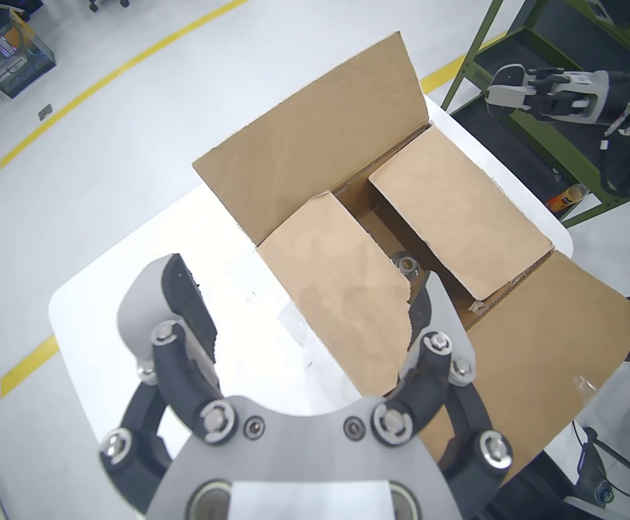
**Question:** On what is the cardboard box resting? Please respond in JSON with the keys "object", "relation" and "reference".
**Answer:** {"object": "cardboard box", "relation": "on", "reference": "white table"}

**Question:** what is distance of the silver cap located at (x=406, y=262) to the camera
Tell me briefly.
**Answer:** The distance from the camera to the silver cap located at (x=406, y=262) is 436mm.

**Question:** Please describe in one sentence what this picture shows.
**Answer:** The picture shows a two-fingered robotic gripper above a white table that holds a partly open cardboard box, with a green-framed cart and a floor marked with yellow lines in the background.

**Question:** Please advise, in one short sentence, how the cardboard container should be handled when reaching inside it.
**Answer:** Fold the loose flaps outward gently before reaching in, taking care not to crush or tear the cardboard.

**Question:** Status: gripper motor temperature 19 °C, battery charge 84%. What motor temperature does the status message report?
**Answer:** 19 °C

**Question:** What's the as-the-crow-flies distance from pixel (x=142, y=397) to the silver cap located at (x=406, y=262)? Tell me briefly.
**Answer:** The straight-line distance between pixel (x=142, y=397) and the silver cap located at (x=406, y=262) is 436mm.

